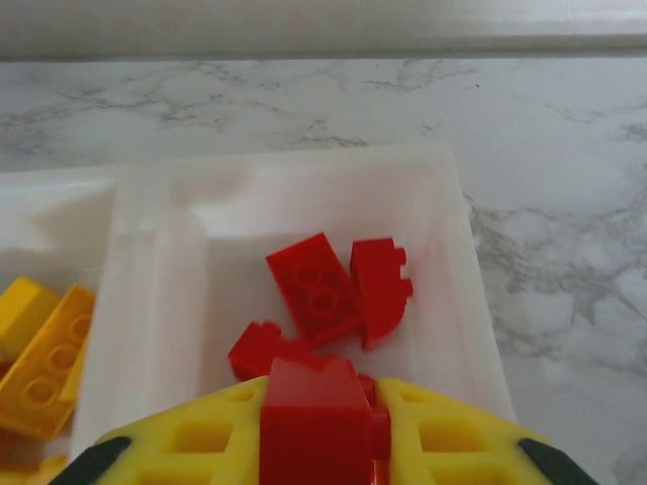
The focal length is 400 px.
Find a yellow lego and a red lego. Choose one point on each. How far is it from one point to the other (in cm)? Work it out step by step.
Yellow lego: pixel (32, 411), depth ~ 17.3 cm
Red lego: pixel (376, 258), depth ~ 18.6 cm
Gap in the image plane ~ 16.6 cm
Depth gap = 18.6 - 17.3 = 1.3 cm
Distance = sqrt(gap in the image plane**2 + depth gap**2) = sqrt(16.6**2 + 1.3**2) = 16.7 cm
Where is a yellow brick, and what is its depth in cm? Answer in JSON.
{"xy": [27, 302], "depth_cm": 18.7}
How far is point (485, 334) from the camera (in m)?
0.126
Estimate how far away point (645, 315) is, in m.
0.205
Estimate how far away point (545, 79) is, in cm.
27.5
